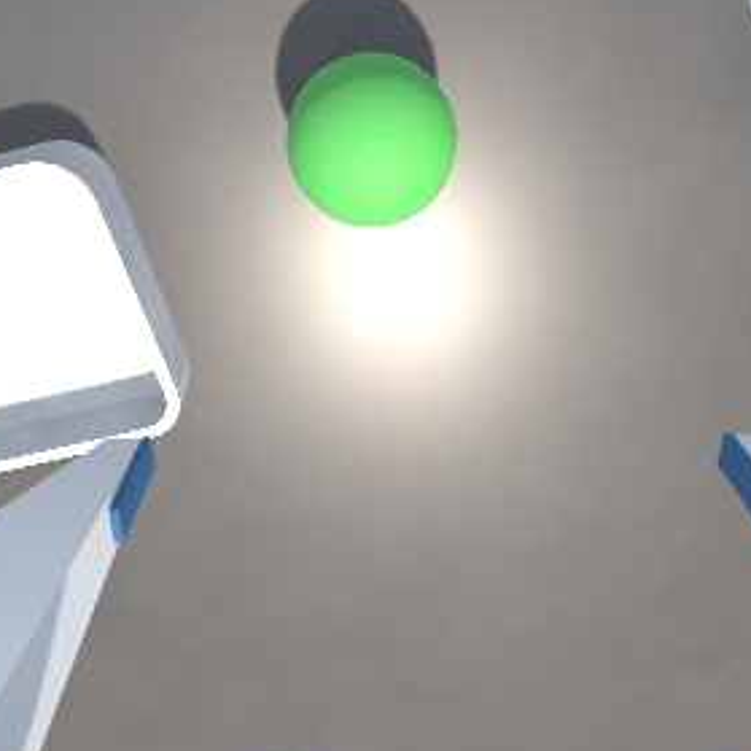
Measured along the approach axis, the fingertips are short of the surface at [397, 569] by 244 millimetres.
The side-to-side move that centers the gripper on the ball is 9 millimetres left.
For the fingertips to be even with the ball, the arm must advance 162 millimetres.
